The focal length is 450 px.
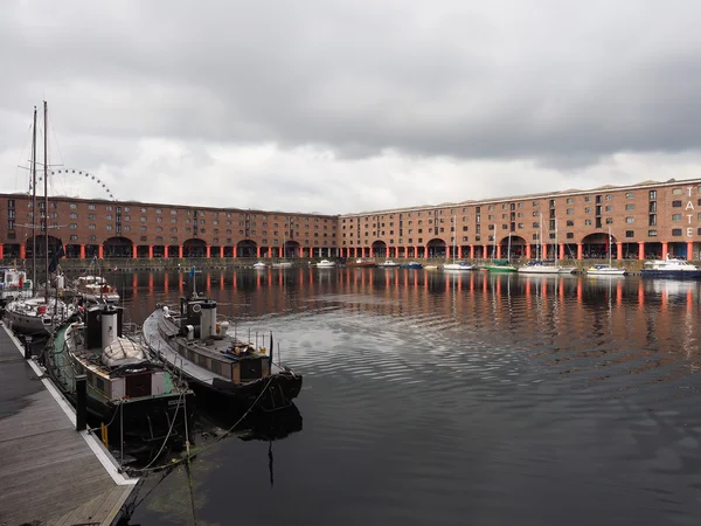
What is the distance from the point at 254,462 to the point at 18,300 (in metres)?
42.5

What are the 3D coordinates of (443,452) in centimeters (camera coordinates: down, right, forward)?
(654, 320, 1548)

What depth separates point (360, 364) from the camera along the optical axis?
27.3 m

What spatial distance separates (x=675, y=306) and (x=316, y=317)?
4213cm

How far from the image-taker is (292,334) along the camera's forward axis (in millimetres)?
36750

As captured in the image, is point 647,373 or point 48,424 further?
point 647,373

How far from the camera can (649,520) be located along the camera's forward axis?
11633 mm

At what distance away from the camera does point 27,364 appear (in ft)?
78.9

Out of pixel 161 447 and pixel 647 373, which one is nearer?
pixel 161 447

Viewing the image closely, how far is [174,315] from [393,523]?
29344 millimetres

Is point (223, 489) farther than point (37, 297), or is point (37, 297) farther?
point (37, 297)

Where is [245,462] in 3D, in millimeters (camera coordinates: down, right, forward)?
(6734, -3535, 15203)

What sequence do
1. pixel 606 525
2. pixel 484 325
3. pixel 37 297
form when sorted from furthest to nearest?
1. pixel 37 297
2. pixel 484 325
3. pixel 606 525

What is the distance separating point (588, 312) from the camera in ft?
158

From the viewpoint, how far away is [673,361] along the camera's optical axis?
2716 centimetres

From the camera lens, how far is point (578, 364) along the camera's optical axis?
1052 inches

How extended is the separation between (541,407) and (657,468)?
5.58 metres

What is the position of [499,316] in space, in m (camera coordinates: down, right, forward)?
(5.48, 15.36, 46.38)

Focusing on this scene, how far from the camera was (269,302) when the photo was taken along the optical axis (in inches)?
2355

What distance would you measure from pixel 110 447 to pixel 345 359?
14.9 metres

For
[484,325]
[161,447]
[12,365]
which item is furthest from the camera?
[484,325]

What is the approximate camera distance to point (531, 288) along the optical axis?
7831cm

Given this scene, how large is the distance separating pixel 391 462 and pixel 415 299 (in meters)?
48.5
